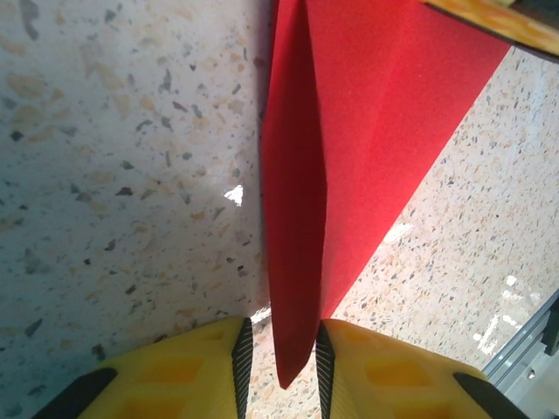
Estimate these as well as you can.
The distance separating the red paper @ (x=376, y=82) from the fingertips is 3 inches.
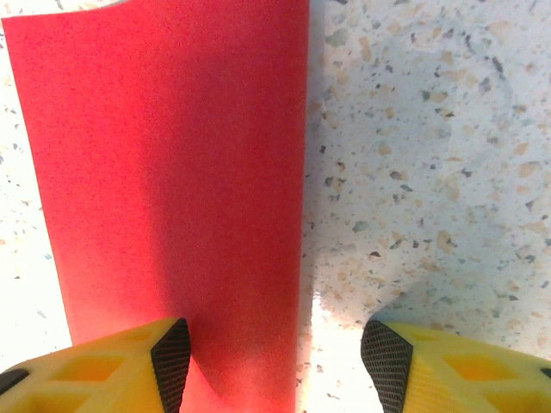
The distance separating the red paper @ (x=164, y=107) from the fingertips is 3 inches.
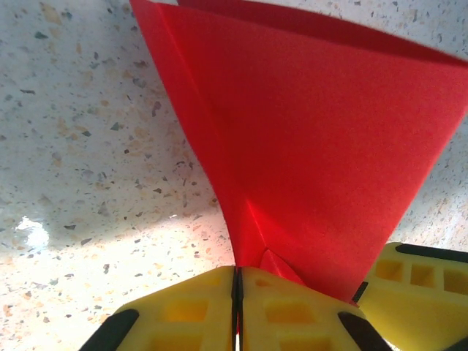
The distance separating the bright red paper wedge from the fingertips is 2 inches.
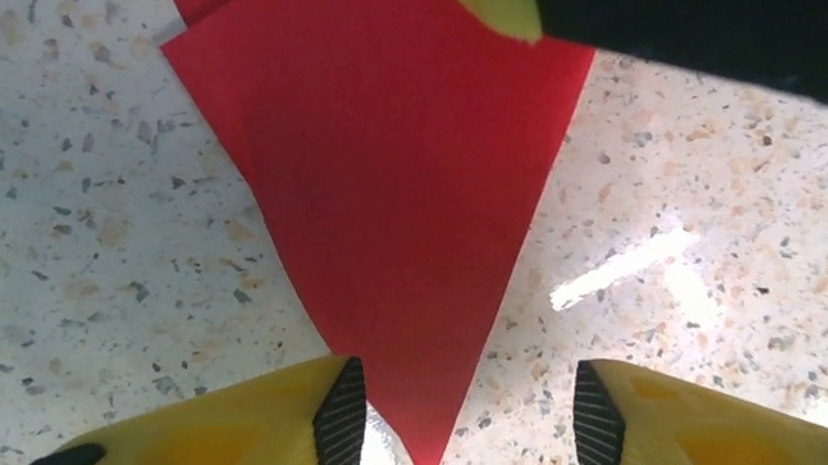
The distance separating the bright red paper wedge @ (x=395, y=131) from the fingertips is 2 inches.
